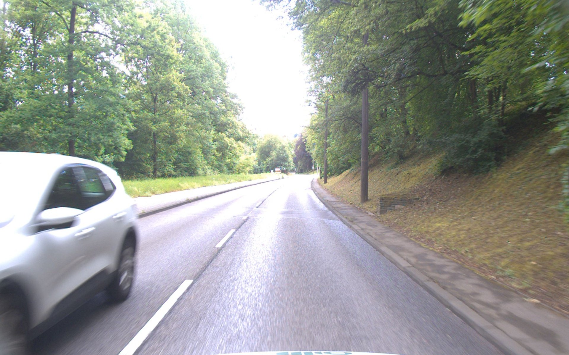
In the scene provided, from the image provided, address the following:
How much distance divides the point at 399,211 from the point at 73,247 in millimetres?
12232

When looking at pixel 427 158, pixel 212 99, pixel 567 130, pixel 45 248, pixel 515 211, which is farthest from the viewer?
pixel 212 99

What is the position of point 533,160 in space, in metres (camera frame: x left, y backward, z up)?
(-5.80, -11.38, 0.32)

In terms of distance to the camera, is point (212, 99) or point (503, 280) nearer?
point (503, 280)

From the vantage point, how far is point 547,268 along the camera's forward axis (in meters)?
6.36

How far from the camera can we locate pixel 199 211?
1822cm

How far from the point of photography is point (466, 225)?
10421 millimetres

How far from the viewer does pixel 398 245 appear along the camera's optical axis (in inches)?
384

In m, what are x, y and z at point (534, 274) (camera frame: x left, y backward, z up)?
(-3.29, -6.42, -1.27)

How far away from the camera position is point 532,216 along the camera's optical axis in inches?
353

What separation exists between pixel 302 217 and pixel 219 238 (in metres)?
6.11

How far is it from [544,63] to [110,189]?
552cm

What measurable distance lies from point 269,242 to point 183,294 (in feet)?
15.1

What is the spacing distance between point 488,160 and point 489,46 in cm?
540

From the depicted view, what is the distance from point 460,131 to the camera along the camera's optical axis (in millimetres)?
15883

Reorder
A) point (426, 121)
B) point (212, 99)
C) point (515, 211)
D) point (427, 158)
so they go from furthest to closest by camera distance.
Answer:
point (212, 99) → point (427, 158) → point (426, 121) → point (515, 211)

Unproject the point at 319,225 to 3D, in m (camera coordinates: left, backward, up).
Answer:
(-0.90, -14.33, -1.46)

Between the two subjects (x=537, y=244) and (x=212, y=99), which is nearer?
(x=537, y=244)

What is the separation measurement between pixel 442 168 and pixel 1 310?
584 inches

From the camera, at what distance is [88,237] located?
4.45 meters

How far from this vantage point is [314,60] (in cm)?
1499

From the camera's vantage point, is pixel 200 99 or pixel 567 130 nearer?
pixel 567 130

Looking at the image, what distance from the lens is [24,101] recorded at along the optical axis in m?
33.3
